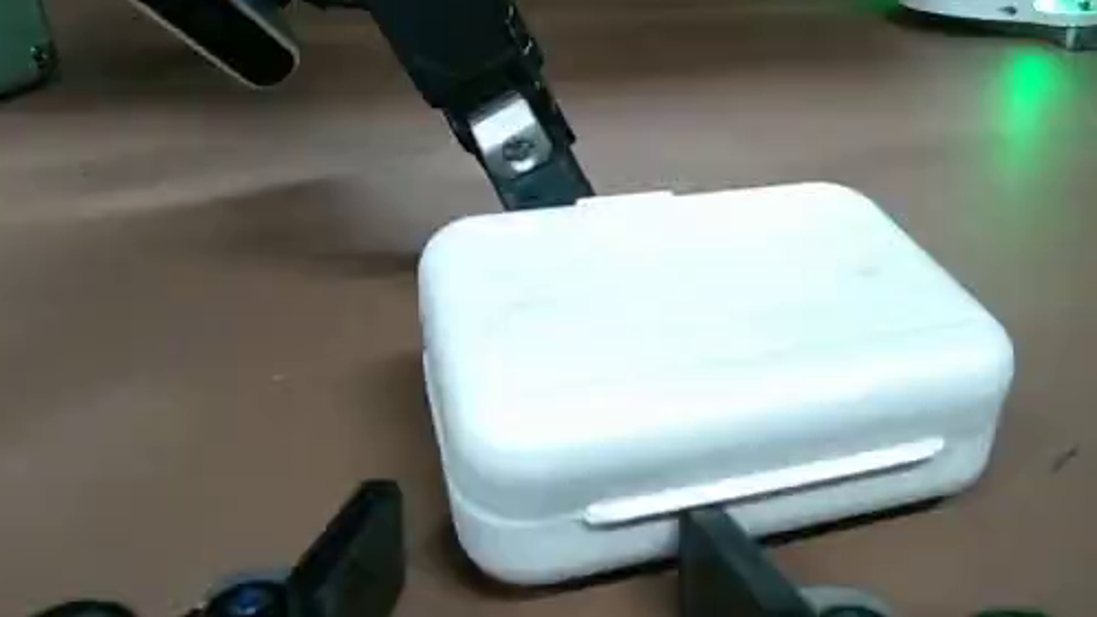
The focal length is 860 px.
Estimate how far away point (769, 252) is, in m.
0.18
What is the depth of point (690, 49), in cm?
58.9
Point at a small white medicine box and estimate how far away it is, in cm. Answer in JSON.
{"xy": [642, 358], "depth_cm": 15.1}
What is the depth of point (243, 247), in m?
0.29
